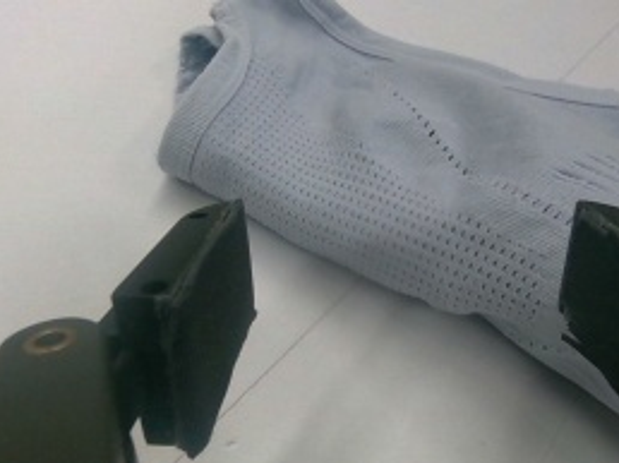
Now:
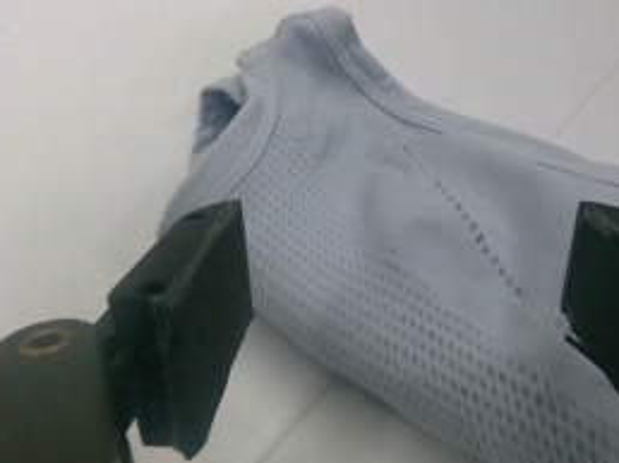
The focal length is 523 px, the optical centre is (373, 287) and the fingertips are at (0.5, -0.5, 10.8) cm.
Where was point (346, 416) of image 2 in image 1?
[362, 314]
